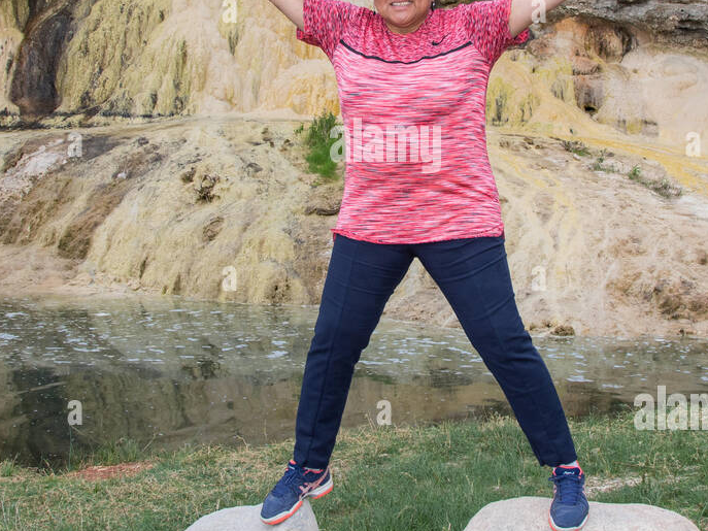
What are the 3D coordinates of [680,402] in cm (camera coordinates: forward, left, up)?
(830, -268, -112)

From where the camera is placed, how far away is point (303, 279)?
1405 centimetres

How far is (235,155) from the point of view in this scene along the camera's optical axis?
633 inches

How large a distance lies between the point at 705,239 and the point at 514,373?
35.9 ft

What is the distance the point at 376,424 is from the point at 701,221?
7.62 m

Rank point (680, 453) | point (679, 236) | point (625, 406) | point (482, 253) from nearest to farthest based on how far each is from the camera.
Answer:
point (482, 253) → point (680, 453) → point (625, 406) → point (679, 236)

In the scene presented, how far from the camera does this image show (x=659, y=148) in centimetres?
1780

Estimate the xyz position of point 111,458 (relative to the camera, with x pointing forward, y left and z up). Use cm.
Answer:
(716, 167, -133)

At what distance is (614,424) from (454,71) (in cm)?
452

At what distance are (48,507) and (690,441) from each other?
11.2 ft

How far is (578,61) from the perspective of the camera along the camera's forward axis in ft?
66.1

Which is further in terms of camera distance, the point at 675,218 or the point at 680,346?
the point at 675,218

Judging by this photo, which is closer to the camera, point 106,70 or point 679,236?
point 679,236

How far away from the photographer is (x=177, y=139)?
1652 centimetres

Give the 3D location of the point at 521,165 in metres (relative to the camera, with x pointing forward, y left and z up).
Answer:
(15.69, -2.64, 1.57)

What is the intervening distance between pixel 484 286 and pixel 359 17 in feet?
3.34

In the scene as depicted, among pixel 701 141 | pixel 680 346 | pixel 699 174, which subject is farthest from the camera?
pixel 701 141

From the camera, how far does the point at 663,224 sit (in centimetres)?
1370

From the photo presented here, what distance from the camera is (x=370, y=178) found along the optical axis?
3.14m

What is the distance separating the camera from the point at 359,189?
3162 mm

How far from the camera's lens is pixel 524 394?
312 cm

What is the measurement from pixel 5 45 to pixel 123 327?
1054 cm

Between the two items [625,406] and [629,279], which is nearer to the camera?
[625,406]
